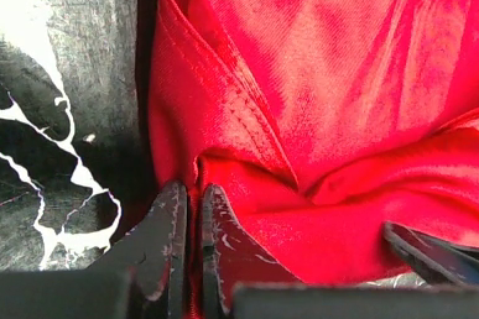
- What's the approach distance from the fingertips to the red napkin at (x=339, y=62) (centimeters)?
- around 5.5 cm
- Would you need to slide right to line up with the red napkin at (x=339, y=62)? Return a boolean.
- true
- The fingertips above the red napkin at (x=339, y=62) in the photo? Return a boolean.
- false
